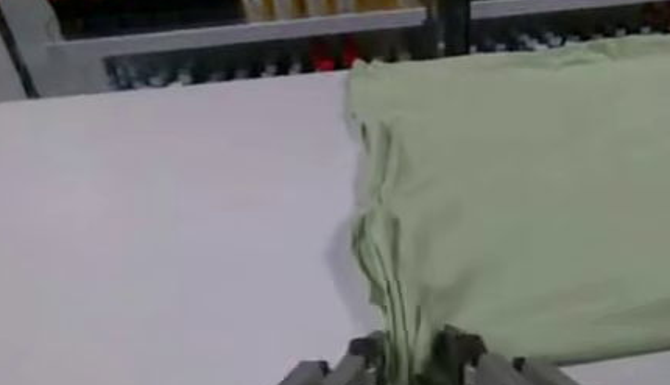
(1) closest to cam between the surface at column 197, row 194 and the surface at column 201, row 248? Tell me briefly.
Solution: That's the surface at column 201, row 248.
(2) is the surface at column 245, row 212 more distant from the lens than the surface at column 175, row 379
Yes or no?
Solution: yes
(3) how far away is the surface at column 81, row 169 from the camera in this shot
Tell me briefly.
Solution: Approximately 42.4 cm.
(4) Is it the surface at column 119, row 130 or the surface at column 64, row 371 that's closer to the camera? Tell me briefly.
Solution: Going with the surface at column 64, row 371.
